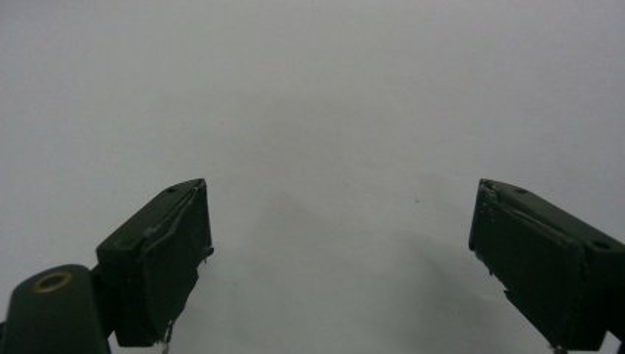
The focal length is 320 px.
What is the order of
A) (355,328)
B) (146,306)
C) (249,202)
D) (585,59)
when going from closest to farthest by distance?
(146,306), (355,328), (249,202), (585,59)

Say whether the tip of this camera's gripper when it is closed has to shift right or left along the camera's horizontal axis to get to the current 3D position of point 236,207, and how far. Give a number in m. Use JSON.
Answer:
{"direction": "left", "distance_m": 0.040}

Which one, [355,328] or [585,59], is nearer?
[355,328]

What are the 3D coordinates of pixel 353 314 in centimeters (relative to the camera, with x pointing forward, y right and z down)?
(11.5, 1.5, 5.0)

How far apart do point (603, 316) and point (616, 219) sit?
0.319 ft

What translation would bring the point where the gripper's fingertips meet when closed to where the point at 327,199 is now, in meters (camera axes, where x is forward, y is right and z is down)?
(0.023, -0.002, 0.003)

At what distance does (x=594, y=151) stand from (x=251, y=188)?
15.6 cm

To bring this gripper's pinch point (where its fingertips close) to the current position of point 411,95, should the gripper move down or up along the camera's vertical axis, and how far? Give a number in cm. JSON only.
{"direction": "up", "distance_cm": 4.8}

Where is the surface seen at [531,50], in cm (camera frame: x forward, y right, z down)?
(17.7, 12.2, -7.0)

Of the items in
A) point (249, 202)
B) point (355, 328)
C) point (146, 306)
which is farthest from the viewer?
point (249, 202)

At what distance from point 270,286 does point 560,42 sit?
0.671ft

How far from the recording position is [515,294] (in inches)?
3.07

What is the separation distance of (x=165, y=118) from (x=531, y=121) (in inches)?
6.96

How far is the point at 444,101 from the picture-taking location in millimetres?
161

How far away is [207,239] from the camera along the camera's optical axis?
9.3cm

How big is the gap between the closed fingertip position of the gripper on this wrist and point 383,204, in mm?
32

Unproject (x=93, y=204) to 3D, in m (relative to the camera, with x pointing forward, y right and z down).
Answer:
(0.132, -0.091, 0.012)

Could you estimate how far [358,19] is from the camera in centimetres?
19.3

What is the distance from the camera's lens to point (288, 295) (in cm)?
11.7

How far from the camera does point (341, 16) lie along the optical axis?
7.66 inches

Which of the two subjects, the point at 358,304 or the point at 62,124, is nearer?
the point at 358,304

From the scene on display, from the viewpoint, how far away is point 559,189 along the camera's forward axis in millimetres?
136

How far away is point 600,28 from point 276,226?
0.714ft

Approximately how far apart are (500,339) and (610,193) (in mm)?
82

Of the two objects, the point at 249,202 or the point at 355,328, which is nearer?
the point at 355,328

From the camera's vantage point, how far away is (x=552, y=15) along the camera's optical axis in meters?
0.192

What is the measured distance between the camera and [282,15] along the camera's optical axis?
19.6 centimetres
